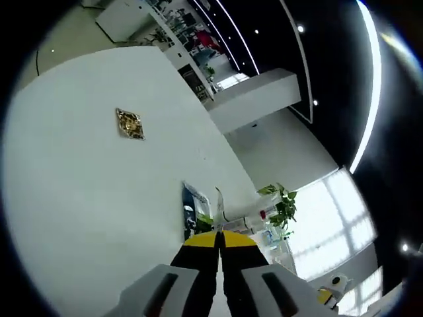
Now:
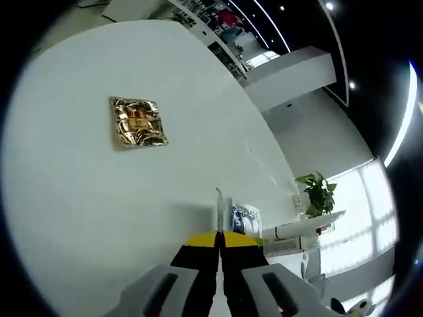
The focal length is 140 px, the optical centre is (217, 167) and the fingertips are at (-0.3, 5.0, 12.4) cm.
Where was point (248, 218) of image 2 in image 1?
[200, 201]
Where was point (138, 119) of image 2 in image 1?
[130, 123]
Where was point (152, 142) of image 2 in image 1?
[136, 137]
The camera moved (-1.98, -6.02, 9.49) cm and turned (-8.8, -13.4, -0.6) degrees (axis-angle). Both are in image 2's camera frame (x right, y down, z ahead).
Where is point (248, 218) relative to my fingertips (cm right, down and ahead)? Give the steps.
In image 1: (200, 201)
Lens distortion: small
Without the rotation = (200, 201) rotated by (8.8, 13.4, 0.6) degrees = (233, 179)
Disparity in y = 179 − 218 = -39 px
Pixels from centre = 179 − 167 = 12 px
Depth = (focal length × move down − pixels from centre × move ahead) / disparity = (140 × (-6.02) − 12 × 9.49) / (-39) = (-842.8 − 113.88) / (-39) = -956.68 / (-39) = 24.5 cm
Right of the camera ≈ 5.8 cm
Down from the camera ≈ 9.7 cm
From the fingertips = (right, down, depth) − fingertips = (5.8, 9.7, 24.5) − (-0.3, 5.0, 12.4) = (6.1, 4.7, 12.1) cm
Would closing now pinch that exact spot? no
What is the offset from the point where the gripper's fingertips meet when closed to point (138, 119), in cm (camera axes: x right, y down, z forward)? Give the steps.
In image 1: (130, 123)
Lens distortion: too large to triangulate
Estimated depth ≈ 12.4 cm
Right of the camera ≈ -8.3 cm
Down from the camera ≈ -5.0 cm
From the fingertips = (right, down, depth) − fingertips = (-8.3, -5.0, 12.4) − (-0.3, 5.0, 12.4) = (-8.0, -10.0, 0.0) cm
Would closing now pinch that exact spot? no
